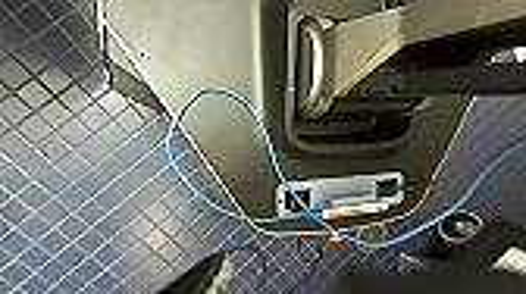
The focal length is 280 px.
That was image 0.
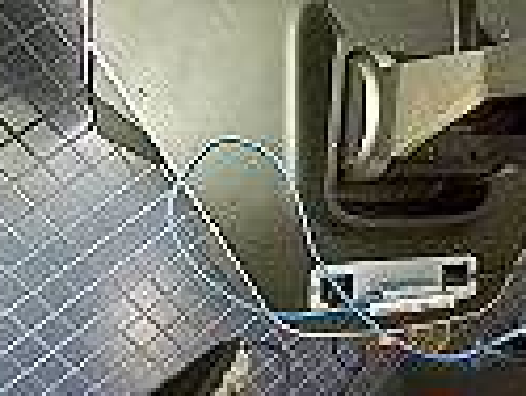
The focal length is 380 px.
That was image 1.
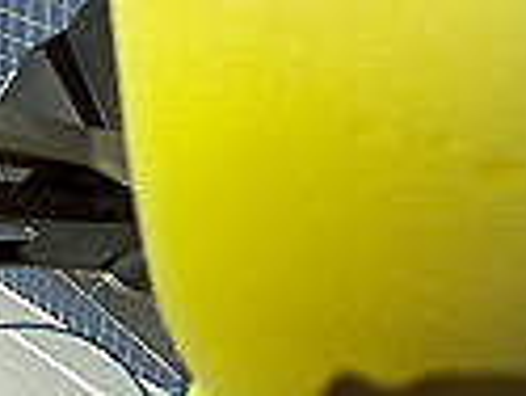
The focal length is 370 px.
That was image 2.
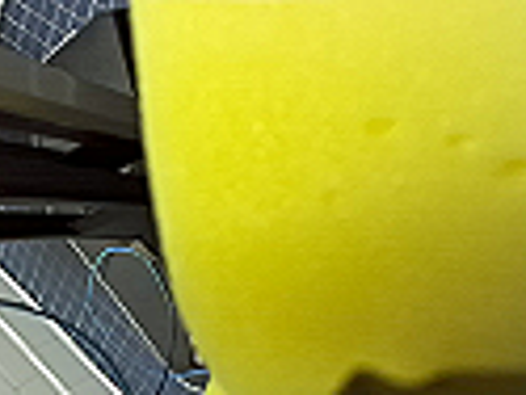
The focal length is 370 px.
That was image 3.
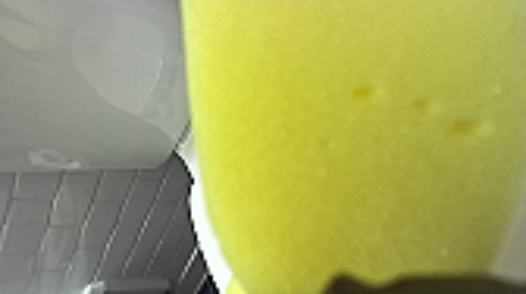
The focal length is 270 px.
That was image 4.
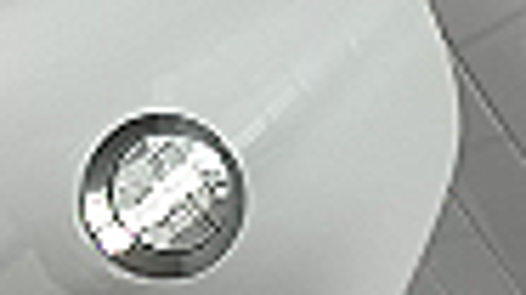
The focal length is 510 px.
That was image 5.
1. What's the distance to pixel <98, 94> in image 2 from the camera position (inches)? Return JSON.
{"answer_in": 20.2}
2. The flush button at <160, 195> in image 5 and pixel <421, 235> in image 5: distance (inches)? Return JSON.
{"answer_in": 5.2}
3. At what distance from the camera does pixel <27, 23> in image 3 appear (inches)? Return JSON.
{"answer_in": 35.9}
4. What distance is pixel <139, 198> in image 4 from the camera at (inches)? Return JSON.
{"answer_in": 28.9}
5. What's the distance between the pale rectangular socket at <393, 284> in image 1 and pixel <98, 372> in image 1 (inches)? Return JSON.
{"answer_in": 23.0}
